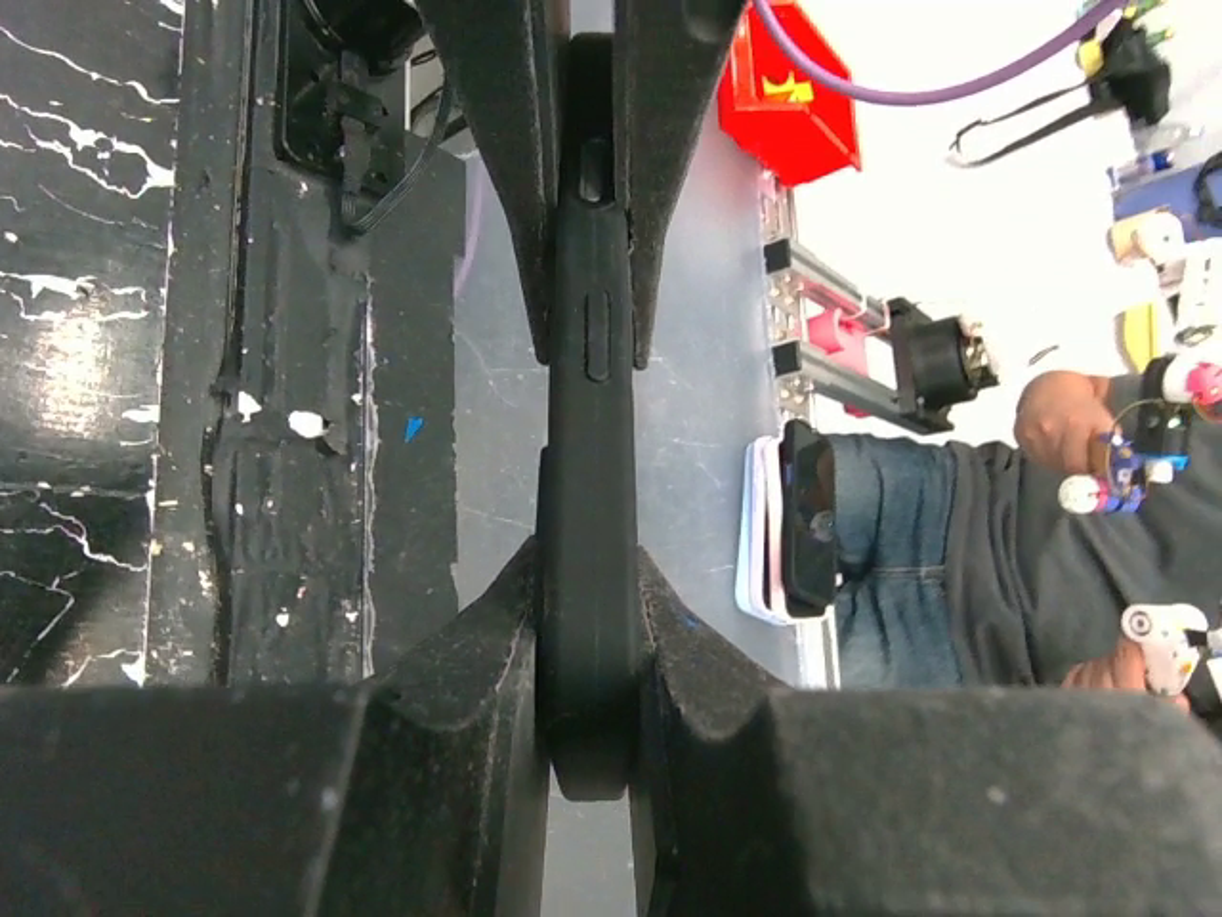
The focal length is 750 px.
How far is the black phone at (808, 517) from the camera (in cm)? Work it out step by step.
True size: about 16.5 cm
Opposite edges: (807, 424), (810, 615)
Size in pixels = sqrt((810 - 807)^2 + (615 - 424)^2) = 191 px
Distance = focal length * true size / size in pixels = 750 * 16.5 / 191 = 64.8 cm
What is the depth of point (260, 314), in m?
0.346
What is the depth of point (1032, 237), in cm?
202.1
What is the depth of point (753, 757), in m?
0.039
